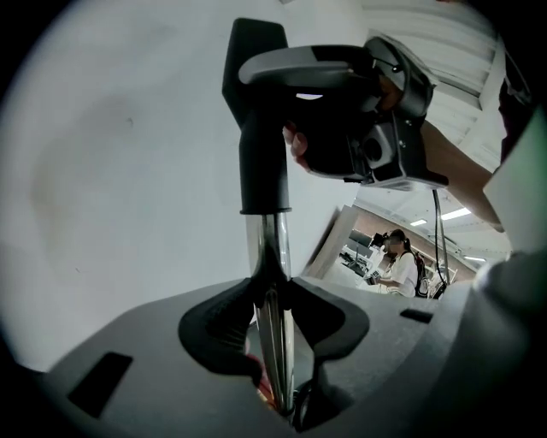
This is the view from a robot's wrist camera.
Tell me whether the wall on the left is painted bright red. No, the wall on the left is a pale whitish grey.
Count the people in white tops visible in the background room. One person
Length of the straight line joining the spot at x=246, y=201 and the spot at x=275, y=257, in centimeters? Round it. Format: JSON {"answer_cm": 5}
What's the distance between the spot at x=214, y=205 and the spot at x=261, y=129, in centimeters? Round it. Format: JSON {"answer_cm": 18}
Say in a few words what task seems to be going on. Gripping a black-handled metal object
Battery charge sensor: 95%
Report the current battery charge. 95%
